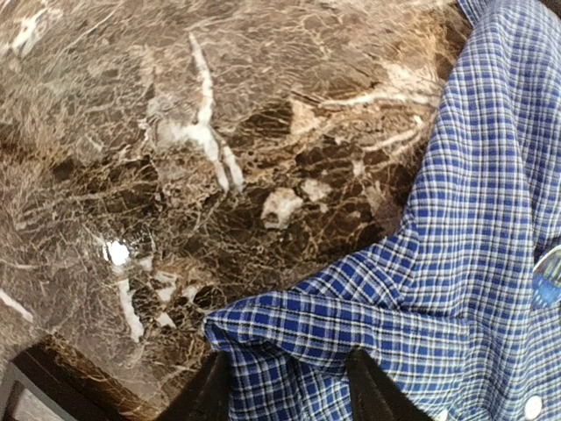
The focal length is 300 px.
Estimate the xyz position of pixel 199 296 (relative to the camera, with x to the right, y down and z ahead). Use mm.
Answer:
(-29, 33, 108)

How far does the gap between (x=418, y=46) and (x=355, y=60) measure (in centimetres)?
4.0

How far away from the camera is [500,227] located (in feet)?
0.337

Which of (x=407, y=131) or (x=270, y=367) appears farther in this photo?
(x=407, y=131)

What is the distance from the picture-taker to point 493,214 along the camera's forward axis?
4.11 inches

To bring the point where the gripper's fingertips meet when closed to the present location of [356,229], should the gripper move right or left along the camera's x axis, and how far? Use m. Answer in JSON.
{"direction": "right", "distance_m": 0.030}

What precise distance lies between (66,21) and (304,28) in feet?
0.385

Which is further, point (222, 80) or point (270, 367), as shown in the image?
point (222, 80)

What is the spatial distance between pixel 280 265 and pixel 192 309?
3.8cm

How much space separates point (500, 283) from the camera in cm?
10.1

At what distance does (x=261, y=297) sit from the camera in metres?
0.097

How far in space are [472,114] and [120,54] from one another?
0.156 meters

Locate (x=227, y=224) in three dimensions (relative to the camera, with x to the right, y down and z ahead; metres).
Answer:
(-0.018, 0.006, 0.110)

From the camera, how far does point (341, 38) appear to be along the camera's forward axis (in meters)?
0.119

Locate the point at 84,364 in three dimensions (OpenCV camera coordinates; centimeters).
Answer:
(-8.2, 6.7, 10.0)

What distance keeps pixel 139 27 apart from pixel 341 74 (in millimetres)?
92

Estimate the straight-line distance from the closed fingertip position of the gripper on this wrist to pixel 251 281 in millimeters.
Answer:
34

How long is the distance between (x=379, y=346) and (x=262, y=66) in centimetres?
11.5

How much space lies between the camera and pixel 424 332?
0.319 feet

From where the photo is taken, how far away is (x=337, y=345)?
90 millimetres

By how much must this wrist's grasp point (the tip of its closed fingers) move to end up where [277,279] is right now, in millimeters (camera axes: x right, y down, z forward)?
(-2, -28, 19)

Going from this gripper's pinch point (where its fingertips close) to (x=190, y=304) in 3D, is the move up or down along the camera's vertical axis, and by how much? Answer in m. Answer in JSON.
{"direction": "up", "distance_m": 0.018}

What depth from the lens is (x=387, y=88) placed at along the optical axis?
0.395 feet

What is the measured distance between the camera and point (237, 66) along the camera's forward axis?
0.369 feet
